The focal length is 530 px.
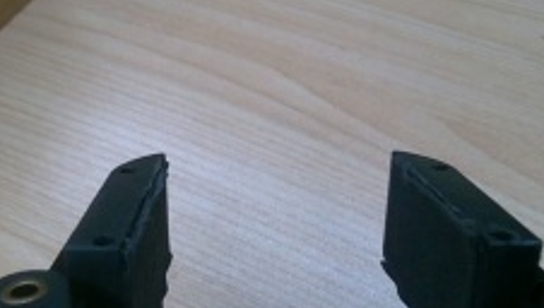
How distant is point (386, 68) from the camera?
0.193 meters

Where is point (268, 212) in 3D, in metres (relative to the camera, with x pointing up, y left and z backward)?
(-0.018, 0.001, -0.158)

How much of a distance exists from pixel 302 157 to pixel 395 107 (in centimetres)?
3.9

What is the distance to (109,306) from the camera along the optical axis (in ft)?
0.228

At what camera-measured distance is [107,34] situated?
0.674 feet

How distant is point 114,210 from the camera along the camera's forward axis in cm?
7.9

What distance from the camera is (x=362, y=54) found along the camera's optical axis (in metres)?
0.197

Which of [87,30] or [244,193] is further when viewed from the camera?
[87,30]

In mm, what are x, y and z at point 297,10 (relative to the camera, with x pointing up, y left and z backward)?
(58, -10, -212)

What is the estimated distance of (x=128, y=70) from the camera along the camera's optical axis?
0.193 metres

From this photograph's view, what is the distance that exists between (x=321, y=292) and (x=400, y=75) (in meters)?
0.087

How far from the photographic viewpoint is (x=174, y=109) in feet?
0.597

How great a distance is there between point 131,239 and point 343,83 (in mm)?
131

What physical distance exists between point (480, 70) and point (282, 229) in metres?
0.095

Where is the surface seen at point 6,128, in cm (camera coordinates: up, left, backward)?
(0.9, 9.4, -17.7)

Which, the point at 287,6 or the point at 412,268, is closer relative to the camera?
the point at 412,268

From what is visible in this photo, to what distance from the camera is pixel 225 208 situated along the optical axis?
0.520 ft

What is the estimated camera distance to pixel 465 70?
0.630 ft

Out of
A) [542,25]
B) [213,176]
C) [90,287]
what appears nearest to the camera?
[90,287]

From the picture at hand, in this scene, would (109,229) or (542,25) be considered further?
(542,25)

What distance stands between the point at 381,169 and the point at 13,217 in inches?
4.55

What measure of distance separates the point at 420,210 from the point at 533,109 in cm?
11.5

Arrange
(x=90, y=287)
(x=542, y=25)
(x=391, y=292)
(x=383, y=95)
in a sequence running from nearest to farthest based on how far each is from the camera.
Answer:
(x=90, y=287)
(x=391, y=292)
(x=383, y=95)
(x=542, y=25)
